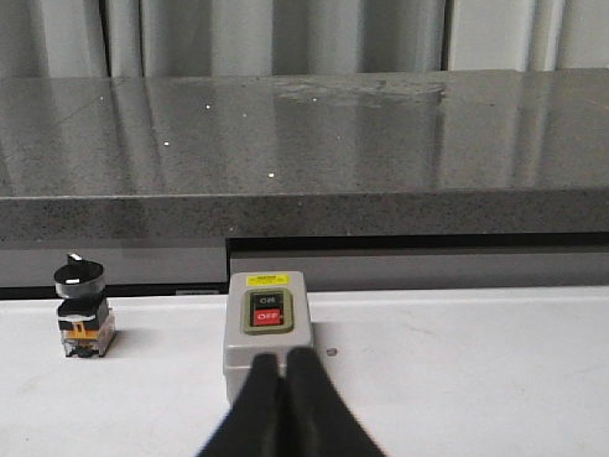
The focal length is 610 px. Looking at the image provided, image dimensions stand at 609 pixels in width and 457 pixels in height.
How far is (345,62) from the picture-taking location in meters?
1.084

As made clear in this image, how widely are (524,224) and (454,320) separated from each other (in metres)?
0.098

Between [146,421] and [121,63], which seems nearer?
[146,421]

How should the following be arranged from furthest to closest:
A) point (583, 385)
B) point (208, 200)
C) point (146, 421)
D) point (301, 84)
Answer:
point (301, 84)
point (208, 200)
point (583, 385)
point (146, 421)

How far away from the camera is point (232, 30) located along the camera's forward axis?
1.074 metres

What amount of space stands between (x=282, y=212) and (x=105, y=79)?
659 mm

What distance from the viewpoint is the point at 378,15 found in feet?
3.460

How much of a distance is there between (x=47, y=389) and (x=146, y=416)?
79 mm

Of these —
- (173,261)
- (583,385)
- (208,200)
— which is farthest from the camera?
(173,261)

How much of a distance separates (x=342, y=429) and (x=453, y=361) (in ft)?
1.246

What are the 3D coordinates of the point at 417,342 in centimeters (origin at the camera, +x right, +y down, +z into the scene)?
(8.6, 8.6, 46.6)

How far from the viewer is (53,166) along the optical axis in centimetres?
56.7

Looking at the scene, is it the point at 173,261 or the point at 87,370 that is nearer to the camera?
the point at 87,370

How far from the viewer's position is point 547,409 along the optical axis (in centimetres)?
39.6

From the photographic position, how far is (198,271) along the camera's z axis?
535 millimetres

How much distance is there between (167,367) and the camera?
43.7 cm

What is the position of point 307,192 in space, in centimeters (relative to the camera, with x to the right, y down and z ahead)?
(0.2, -2.9, 49.8)

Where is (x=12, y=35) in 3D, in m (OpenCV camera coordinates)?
(-0.499, -0.331, 1.037)

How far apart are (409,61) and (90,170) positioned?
0.704 m

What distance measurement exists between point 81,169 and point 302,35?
2.125 feet

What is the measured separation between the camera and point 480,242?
1.759 feet

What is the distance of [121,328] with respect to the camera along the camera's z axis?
0.482 m

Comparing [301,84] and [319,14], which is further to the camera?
[319,14]
